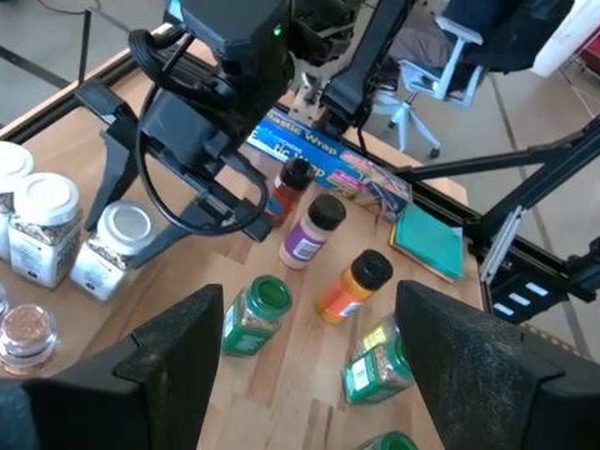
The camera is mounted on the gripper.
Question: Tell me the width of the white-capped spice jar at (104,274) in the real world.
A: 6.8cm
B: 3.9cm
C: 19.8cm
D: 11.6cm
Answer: B

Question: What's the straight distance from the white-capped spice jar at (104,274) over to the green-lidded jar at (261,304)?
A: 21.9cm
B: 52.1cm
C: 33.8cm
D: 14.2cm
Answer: D

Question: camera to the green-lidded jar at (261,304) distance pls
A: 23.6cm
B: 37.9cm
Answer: B

